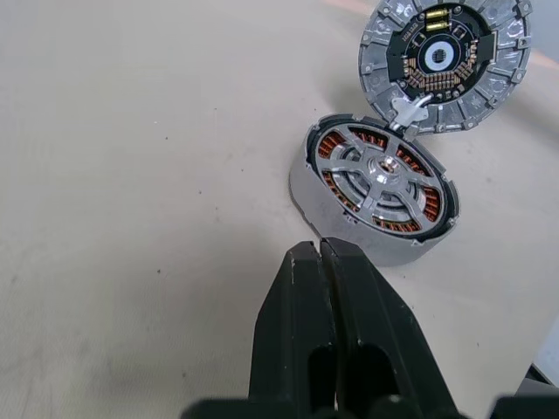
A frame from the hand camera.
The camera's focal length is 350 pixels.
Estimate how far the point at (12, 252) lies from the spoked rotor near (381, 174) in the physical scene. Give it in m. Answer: 0.159 meters
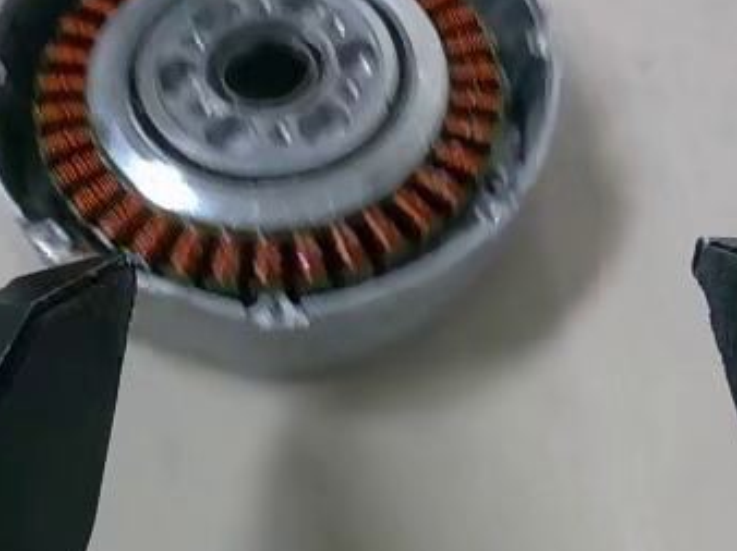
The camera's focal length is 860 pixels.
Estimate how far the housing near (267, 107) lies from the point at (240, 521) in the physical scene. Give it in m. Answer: 0.065 meters
